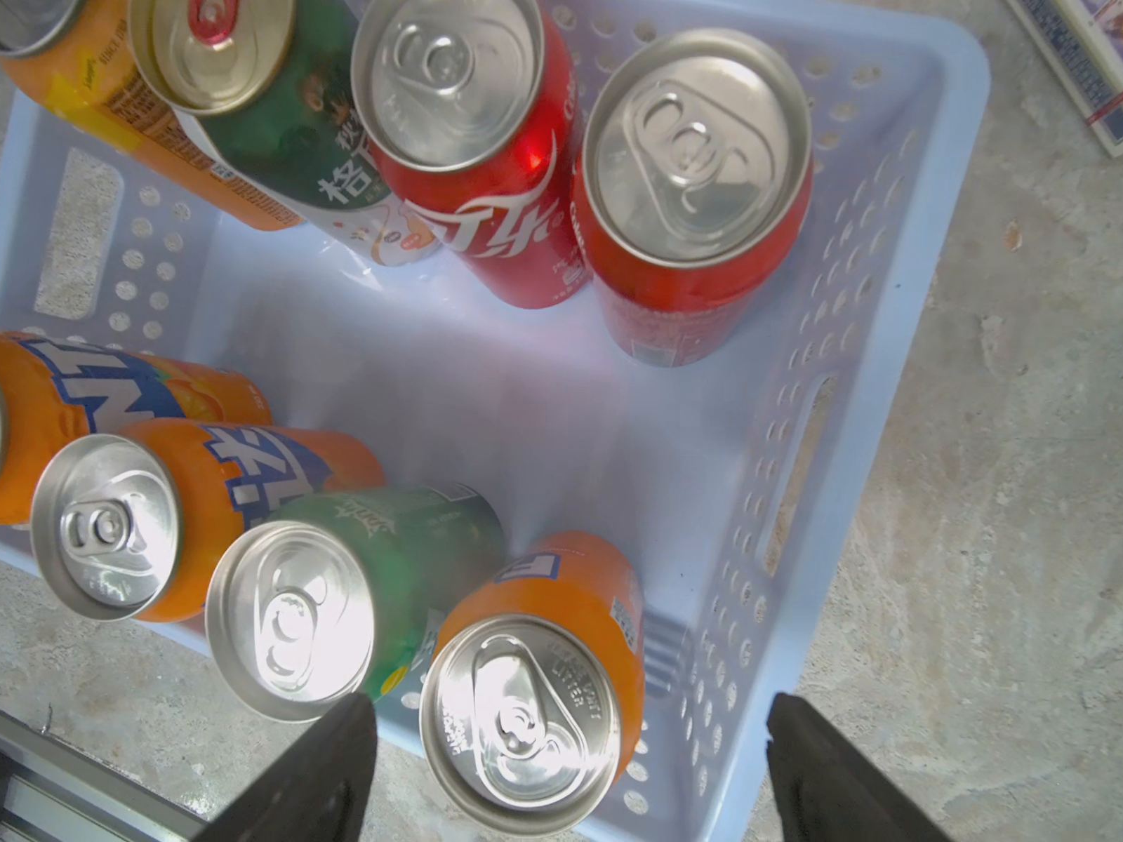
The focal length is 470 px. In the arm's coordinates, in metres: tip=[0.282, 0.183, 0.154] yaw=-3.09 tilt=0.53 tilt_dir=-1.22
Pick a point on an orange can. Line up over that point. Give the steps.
Orange can: at (148, 498)
Going straight down, the gripper lands at: (589, 664)
Gap right in the picture ~ -0.138 m
Gap up in the picture ~ 0.036 m
Picture right, in the arm's axes = (cos(yaw), sin(yaw)) = (cos(-3.09), sin(-3.09)) = (-0.999, -0.052)
Picture up, in the arm's axes = (-sin(yaw), cos(yaw)) = (0.052, -0.999)
Move = gap right * picture right + gap up * picture up = -0.138 * (-0.999, -0.052) + 0.036 * (0.052, -0.999) = (0.140, -0.029) m
Target = tip + move = (0.282, 0.183) + (0.140, -0.029) = (0.422, 0.154) m
Length of the move = sqrt(0.140**2 + (-0.029)**2) = 0.143 m
Already lined up (within 0.02 m)? 0.143 >= 0.02, so no
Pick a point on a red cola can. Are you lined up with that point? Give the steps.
Red cola can: at (461, 68)
Going straight down, the gripper lands at: (589, 664)
Gap right in the picture ~ -0.036 m
Gap up in the picture ~ 0.146 m
Picture right, in the arm's axes = (cos(yaw), sin(yaw)) = (cos(-3.09), sin(-3.09)) = (-0.999, -0.052)
Picture up, in the arm's axes = (-sin(yaw), cos(yaw)) = (0.052, -0.999)
Move = gap right * picture right + gap up * picture up = -0.036 * (-0.999, -0.052) + 0.146 * (0.052, -0.999) = (0.044, -0.144) m
Target = tip + move = (0.282, 0.183) + (0.044, -0.144) = (0.326, 0.039) m
Length of the move = sqrt(0.044**2 + (-0.144)**2) = 0.151 m
Lined up (within 0.02 m)? 0.151 >= 0.02, so no
